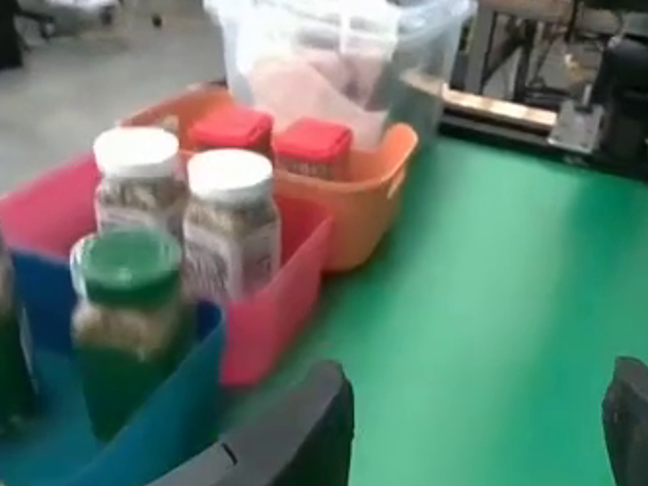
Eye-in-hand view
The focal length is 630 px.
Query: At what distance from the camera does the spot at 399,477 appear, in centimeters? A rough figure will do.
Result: 31 cm
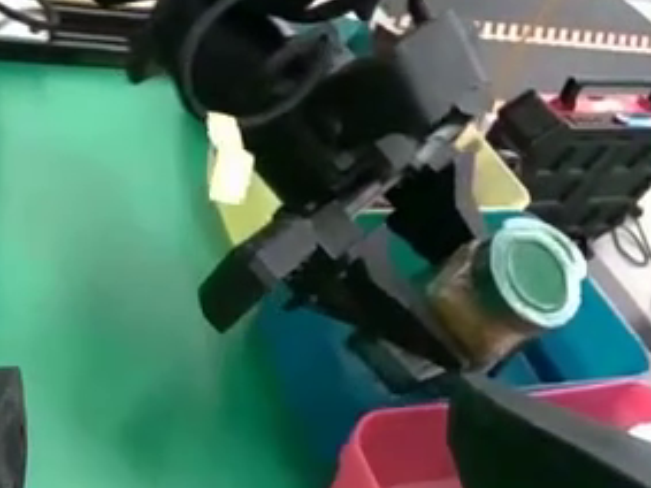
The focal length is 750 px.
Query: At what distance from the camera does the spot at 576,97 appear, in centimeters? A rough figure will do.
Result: 191 cm
